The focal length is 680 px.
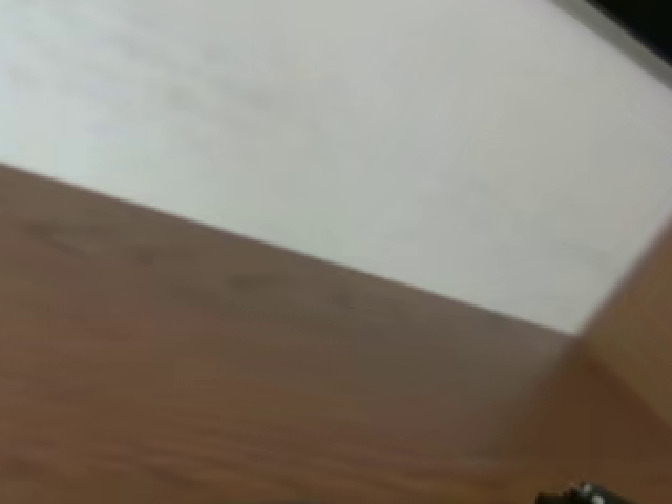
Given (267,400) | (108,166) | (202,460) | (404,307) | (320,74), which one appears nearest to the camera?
(202,460)

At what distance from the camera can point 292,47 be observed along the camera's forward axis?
0.650 meters

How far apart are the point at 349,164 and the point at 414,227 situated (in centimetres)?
14.2

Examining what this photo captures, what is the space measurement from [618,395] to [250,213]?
0.606 meters

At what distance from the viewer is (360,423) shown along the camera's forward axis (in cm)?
54.4

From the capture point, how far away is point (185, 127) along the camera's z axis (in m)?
0.641

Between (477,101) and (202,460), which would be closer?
(202,460)

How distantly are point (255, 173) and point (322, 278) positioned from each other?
0.143m

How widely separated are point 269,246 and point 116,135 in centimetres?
22.0

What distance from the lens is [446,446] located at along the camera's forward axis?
0.592 meters

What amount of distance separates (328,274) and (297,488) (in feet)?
1.242

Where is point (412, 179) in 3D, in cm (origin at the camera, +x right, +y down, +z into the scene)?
(8.4, -8.2, 80.8)

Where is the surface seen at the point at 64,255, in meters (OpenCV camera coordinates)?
(-0.211, 0.002, 0.506)

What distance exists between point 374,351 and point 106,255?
0.911ft

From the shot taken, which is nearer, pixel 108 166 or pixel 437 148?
pixel 108 166

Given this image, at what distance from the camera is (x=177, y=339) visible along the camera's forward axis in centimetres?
49.5

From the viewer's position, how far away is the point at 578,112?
2.863 ft

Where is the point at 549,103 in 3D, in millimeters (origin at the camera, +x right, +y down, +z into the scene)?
(241, -170, 844)

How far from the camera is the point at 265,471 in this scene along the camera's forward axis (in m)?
0.426

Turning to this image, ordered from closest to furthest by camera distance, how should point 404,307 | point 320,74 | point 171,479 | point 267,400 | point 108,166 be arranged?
point 171,479 < point 267,400 < point 108,166 < point 320,74 < point 404,307

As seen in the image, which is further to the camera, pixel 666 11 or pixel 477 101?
pixel 666 11

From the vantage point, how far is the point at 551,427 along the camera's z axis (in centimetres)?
76.7

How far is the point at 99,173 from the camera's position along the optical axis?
2.044ft
